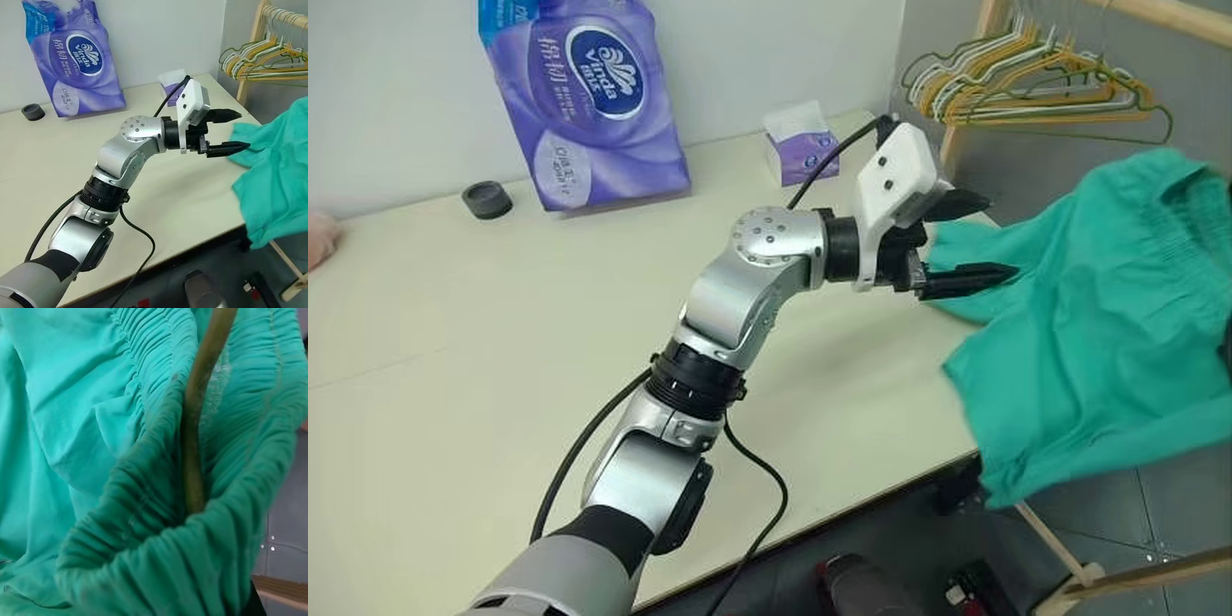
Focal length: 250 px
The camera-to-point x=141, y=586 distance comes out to 6.0 centimeters.
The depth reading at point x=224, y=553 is 6.4 centimeters.
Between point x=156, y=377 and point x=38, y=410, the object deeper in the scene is point x=38, y=410.
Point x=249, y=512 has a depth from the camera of 7.0 centimeters.
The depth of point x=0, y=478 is 15.6 centimeters.
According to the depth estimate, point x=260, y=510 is 7.2 centimeters from the camera.
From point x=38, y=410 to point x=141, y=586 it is 11.8 centimeters.
